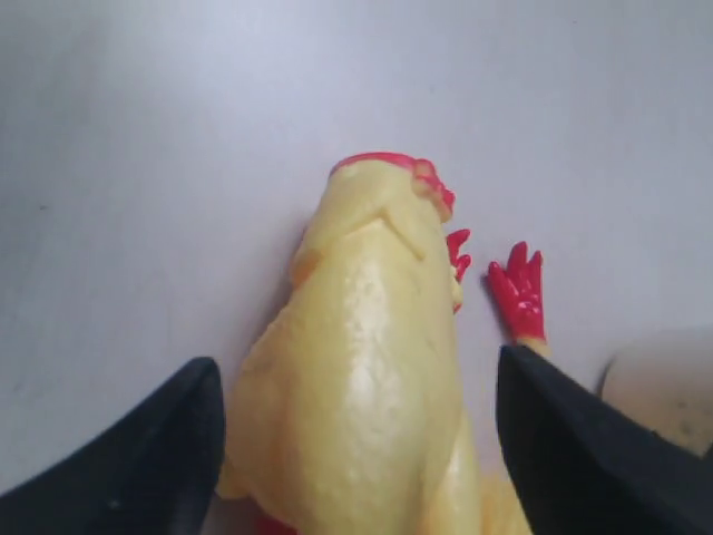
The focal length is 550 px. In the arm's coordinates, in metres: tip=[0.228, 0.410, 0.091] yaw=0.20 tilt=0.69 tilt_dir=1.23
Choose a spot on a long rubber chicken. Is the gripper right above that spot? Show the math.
Long rubber chicken: at (369, 358)
Spot straight below the gripper: (359, 397)
Error right in the image ≈ 0.004 m
Error up in the image ≈ 0.008 m
Image right, in the arm's axes = (cos(yaw), sin(yaw)) = (cos(0.20), sin(0.20)) = (0.980, 0.199)
Image up, in the arm's axes = (-sin(yaw), cos(yaw)) = (-0.199, 0.980)
Move = error right × image right + error up × image up = 0.004 × (0.980, 0.199) + 0.008 × (-0.199, 0.980) = (0.002, 0.009) m
New position = tip + move = (0.228, 0.410) + (0.002, 0.009) = (0.230, 0.419) m
Distance to move = √(0.002² + 0.009²) = 0.009 m
Lined up (within 0.02 m)? 0.009 < 0.02, so yes
